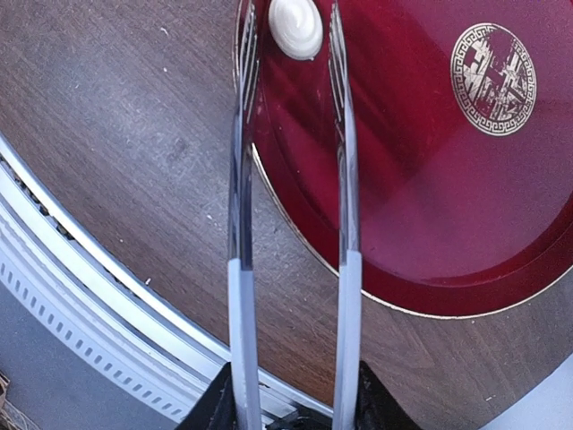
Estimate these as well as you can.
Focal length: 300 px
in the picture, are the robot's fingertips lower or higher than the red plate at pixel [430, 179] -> lower
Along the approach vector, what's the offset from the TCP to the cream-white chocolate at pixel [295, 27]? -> 89 millimeters
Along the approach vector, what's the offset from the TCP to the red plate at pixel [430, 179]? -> 95 millimeters
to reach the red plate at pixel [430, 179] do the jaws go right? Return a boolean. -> true
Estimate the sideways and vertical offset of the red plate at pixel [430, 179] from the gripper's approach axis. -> right 79 millimeters and up 39 millimeters
